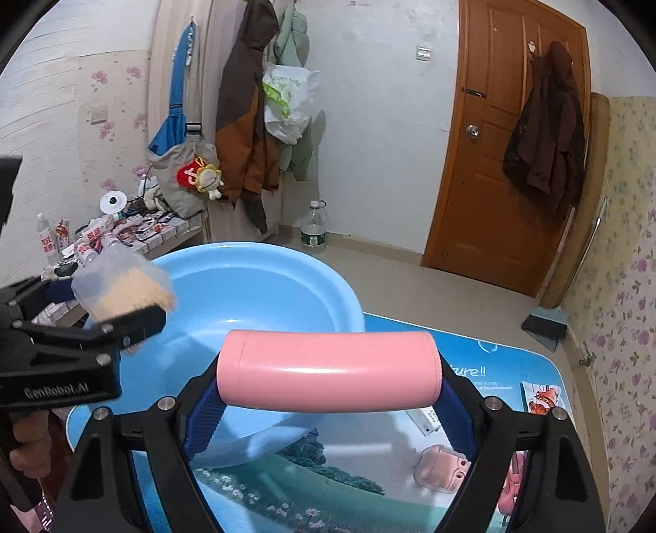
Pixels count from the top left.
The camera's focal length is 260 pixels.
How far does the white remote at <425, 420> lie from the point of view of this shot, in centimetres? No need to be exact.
Somewhere near 19 centimetres.
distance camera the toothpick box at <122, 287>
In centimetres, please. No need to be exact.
13 centimetres, roughly.
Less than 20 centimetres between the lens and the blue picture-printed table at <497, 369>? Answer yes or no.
no
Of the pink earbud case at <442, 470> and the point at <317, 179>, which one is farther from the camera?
The point at <317, 179> is deeper.
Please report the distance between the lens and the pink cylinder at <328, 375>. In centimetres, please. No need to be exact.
About 9 centimetres from the camera.
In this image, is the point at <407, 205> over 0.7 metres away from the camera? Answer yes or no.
yes
